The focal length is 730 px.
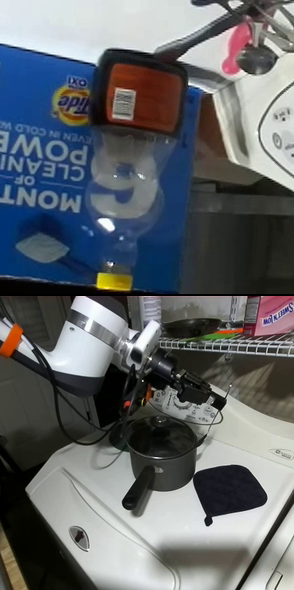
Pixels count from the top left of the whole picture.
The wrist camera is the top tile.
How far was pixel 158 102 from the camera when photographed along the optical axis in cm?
80.2

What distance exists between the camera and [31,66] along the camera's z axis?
0.852 m

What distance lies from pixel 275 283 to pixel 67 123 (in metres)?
0.673

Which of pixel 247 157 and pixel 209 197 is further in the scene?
pixel 209 197

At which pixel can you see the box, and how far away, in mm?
(1, 168), 822 mm

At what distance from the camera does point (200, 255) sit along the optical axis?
1274 millimetres

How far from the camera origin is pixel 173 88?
2.671 ft

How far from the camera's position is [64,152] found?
84.0 cm

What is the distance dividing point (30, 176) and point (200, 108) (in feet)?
0.818

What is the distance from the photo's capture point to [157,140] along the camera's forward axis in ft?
2.691

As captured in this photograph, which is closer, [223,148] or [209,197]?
[223,148]

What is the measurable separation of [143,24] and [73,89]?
0.175 meters

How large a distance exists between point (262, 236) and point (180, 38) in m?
0.692

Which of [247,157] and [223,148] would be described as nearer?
[247,157]

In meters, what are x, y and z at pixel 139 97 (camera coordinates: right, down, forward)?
(-0.006, -0.052, 0.795)

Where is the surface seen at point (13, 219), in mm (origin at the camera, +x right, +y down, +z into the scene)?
(-136, 77, 813)

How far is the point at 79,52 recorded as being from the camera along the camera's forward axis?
33.04 inches

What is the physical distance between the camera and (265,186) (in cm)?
120.6
